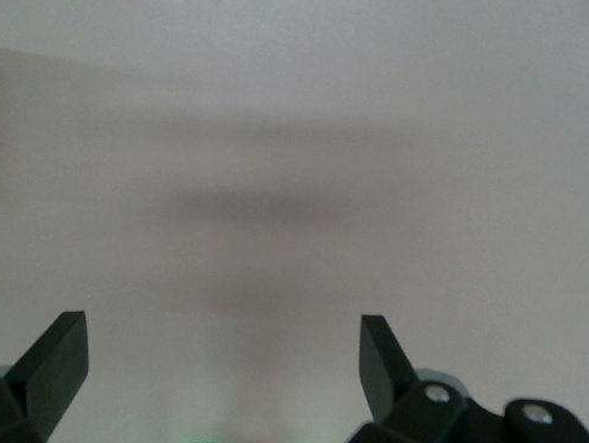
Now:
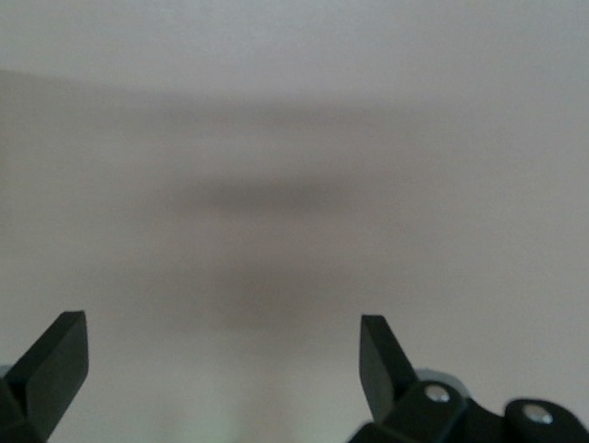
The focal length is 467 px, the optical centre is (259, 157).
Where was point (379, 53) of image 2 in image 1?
[375, 49]
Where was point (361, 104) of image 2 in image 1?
[356, 96]
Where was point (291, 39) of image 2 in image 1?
[293, 32]
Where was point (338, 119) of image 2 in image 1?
[334, 110]
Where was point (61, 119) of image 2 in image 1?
[71, 100]
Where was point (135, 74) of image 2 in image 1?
[144, 59]
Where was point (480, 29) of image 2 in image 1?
[470, 31]
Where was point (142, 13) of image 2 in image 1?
[153, 2]
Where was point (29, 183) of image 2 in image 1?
[36, 161]
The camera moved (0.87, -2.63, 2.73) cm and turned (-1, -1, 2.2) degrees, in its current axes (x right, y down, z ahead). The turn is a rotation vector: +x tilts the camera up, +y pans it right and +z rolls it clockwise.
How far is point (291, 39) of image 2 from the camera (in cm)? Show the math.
Match in image 1: (293, 32)
Lens distortion: small
Corrected for the turn = (293, 32) rotated by (1, 1, -2.2) degrees = (296, 22)
Disparity in y = 22 − 39 = -17 px
Pixels from centre = 22 − 157 = -135 px
Depth = (focal length × move down − pixels from centre × move ahead) / disparity = (467 × (-2.63) − (-135) × 2.73) / (-17) = (-1228.21 − (-368.55)) / (-17) = -859.66 / (-17) = 50.6 cm
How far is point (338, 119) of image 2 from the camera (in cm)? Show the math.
Match in image 1: (334, 110)
Lens distortion: small
Corrected for the turn = (334, 110) rotated by (1, 1, -2.2) degrees = (341, 99)
Disparity in y = 99 − 119 = -20 px
Pixels from centre = 99 − 157 = -58 px
Depth = (focal length × move down − pixels from centre × move ahead) / disparity = (467 × (-2.63) − (-58) × 2.73) / (-20) = (-1228.21 − (-158.34)) / (-20) = -1069.87 / (-20) = 53.5 cm
